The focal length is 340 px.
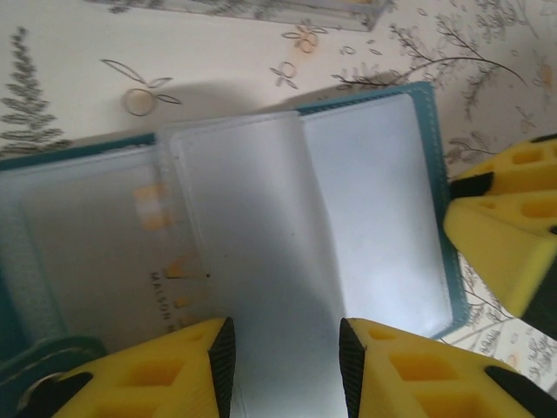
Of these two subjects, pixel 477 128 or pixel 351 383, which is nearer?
pixel 351 383

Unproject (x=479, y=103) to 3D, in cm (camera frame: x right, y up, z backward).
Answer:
(10.2, 5.5, -17.4)

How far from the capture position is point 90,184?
0.082 metres

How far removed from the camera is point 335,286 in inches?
4.36

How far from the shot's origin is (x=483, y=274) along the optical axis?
11.7cm

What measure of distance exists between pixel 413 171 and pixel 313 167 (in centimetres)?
4.4

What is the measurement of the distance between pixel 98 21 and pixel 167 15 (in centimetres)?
1.9

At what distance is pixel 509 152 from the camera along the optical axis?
0.447ft

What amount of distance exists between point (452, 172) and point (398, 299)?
0.074 metres

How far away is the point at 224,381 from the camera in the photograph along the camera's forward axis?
81 millimetres

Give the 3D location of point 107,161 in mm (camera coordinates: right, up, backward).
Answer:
(-43, 12, -84)

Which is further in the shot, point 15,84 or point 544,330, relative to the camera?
point 544,330

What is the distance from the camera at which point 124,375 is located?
0.063 m

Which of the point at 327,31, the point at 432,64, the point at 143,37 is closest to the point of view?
the point at 143,37

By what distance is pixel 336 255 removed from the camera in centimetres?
11.3

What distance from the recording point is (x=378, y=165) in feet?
0.389

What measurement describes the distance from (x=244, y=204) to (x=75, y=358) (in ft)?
0.182
